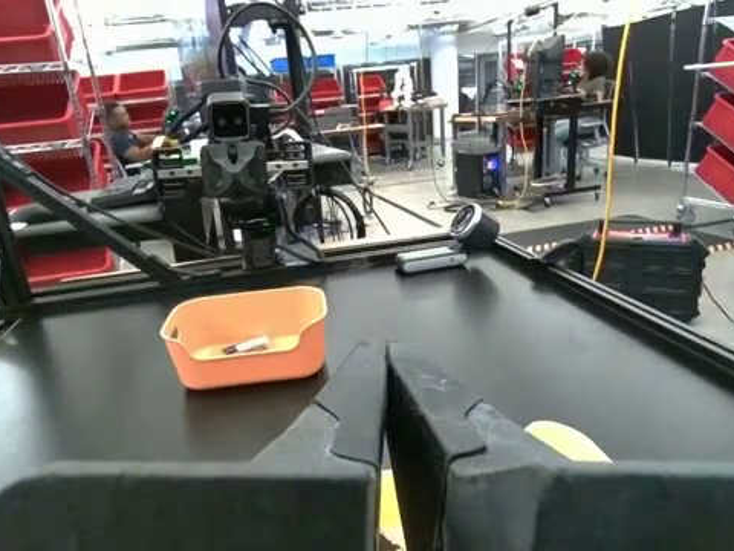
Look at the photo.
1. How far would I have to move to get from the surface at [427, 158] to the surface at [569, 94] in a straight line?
My estimate is 1.33 metres.
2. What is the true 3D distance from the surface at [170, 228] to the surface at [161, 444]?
Around 0.72 metres, point to point.
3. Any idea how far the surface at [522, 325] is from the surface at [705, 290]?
Just about 2.44 metres.
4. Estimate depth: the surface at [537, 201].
Looks like 4.17 metres.
